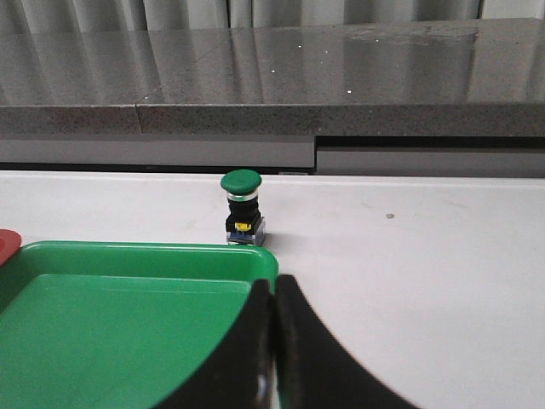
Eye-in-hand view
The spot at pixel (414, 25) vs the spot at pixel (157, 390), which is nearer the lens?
the spot at pixel (157, 390)
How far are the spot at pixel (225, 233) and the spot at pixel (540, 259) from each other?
about 300 mm
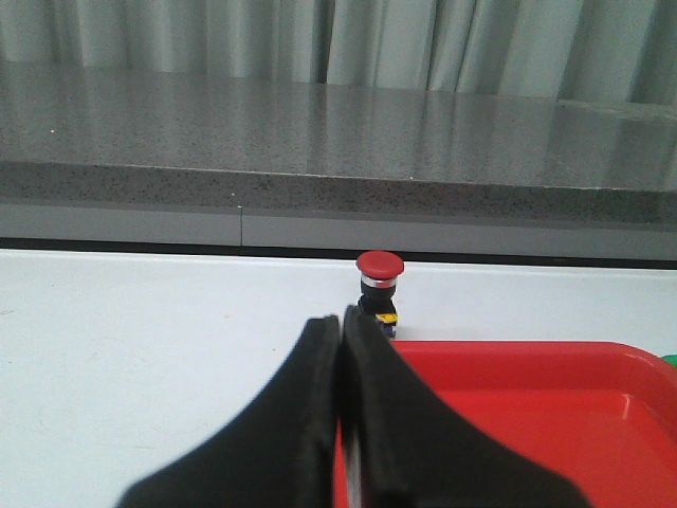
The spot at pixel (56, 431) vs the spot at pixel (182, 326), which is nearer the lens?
the spot at pixel (56, 431)
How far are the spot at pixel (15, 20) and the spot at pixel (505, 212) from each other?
about 933 mm
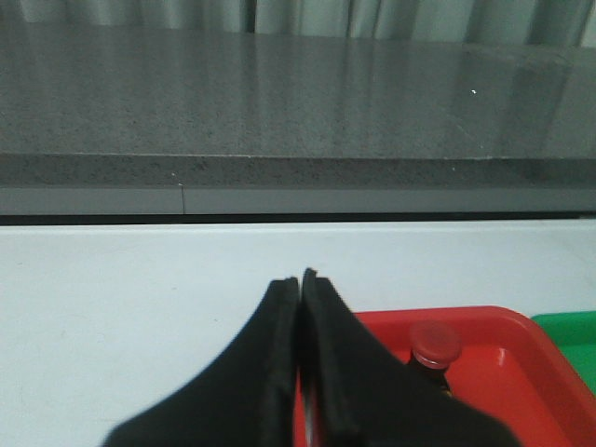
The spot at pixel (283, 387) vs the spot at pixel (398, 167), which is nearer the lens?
the spot at pixel (283, 387)
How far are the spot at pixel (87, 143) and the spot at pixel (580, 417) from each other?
about 548 mm
